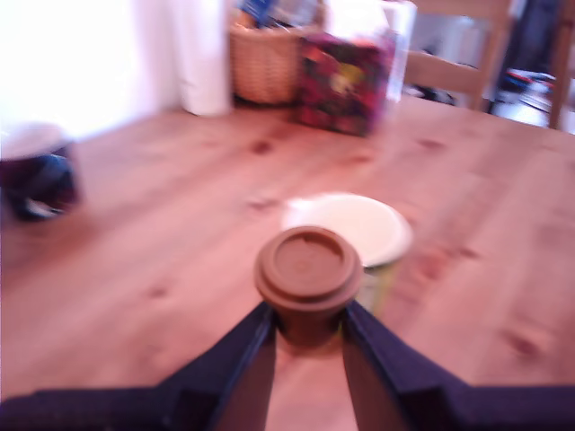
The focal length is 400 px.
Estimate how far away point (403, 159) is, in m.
0.52
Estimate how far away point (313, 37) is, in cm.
53.1
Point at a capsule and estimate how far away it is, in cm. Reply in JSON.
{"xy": [308, 269], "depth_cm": 11.2}
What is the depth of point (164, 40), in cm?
60.7
